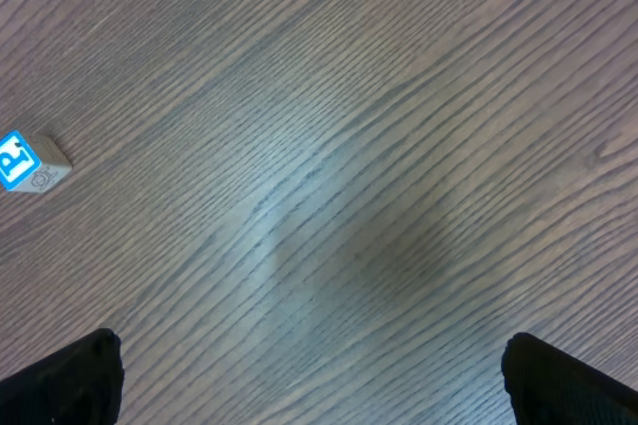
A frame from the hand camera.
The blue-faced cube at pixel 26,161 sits 9.8 inches from the camera.
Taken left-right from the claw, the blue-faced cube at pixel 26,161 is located 7.7 inches to the left.
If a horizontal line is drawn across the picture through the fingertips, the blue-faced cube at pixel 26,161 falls above it.
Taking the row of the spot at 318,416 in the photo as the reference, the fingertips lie above it.
